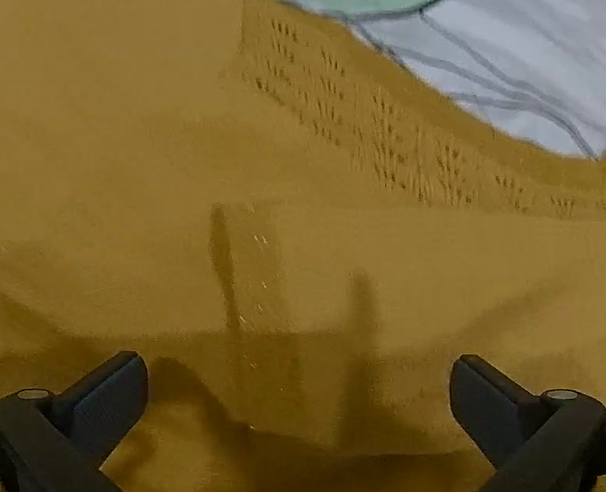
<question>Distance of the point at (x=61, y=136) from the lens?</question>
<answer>I'd say 0.171 m.</answer>
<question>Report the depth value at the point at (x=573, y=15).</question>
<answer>Maybe 0.358 m.</answer>
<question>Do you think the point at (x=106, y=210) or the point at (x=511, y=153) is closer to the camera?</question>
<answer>The point at (x=106, y=210).</answer>
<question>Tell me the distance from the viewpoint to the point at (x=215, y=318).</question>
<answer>The point at (x=215, y=318) sits about 0.165 m away.</answer>
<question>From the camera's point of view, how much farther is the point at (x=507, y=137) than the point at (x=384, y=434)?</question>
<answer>Around 0.093 m, I think.</answer>
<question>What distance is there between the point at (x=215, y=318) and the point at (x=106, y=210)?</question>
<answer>I get 0.046 m.</answer>
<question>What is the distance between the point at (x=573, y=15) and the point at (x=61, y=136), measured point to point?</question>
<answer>Close to 0.354 m.</answer>
